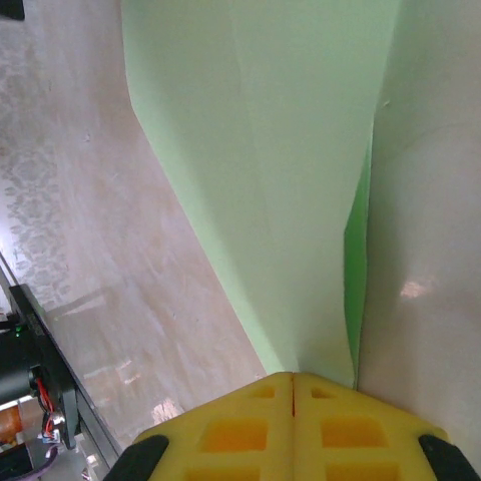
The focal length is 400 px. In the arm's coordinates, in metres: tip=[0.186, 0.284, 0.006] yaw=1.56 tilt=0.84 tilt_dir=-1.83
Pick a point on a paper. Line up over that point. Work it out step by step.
Paper: pixel (254, 94)
Where the gripper would land: (302, 388)
Gap right in the image ≈ -0.016 m
Gap up in the image ≈ 0.068 m
Image right, in the arm's axes = (cos(yaw), sin(yaw)) = (cos(1.56), sin(1.56)) = (0.011, 1.000)
Image up, in the arm's axes = (-sin(yaw), cos(yaw)) = (-1.000, 0.011)
Move = gap right × image right + gap up × image up = -0.016 × (0.011, 1.000) + 0.068 × (-1.000, 0.011) = (-0.068, -0.015) m
Target = tip + move = (0.186, 0.284) + (-0.068, -0.015) = (0.118, 0.269) m
Distance to move = √((-0.068)² + (-0.015)²) = 0.070 m
Lined up already (within 0.02 m)? 0.070 ≥ 0.02, so no
